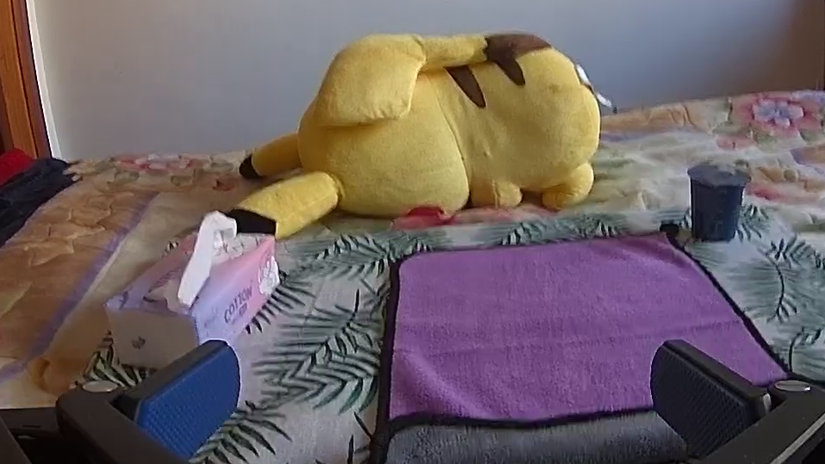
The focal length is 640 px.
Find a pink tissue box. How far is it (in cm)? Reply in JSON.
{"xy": [201, 309], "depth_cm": 43.0}
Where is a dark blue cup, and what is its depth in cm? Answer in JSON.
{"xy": [717, 201], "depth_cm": 59.7}
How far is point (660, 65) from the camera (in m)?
1.780
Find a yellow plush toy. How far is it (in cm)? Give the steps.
Location: (453, 136)
Endpoints: (404, 35), (421, 214)
Apparent size = sqrt((421 - 404)^2 + (214 - 35)^2) = 180 px
True size: about 22.1 cm
Depth = focal length * true size / apparent size = 640 * 22.1 / 180 = 78.6 cm
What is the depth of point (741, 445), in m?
0.075
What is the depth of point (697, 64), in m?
1.782
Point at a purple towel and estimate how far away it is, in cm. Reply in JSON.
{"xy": [556, 325], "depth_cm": 48.0}
